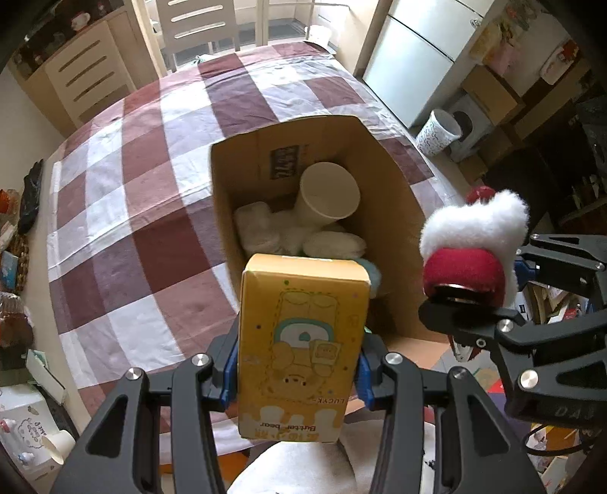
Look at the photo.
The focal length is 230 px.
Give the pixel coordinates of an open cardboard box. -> <394, 179>
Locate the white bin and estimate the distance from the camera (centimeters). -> <439, 131>, 109 cm
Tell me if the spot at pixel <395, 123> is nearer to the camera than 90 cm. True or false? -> True
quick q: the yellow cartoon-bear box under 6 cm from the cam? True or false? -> False
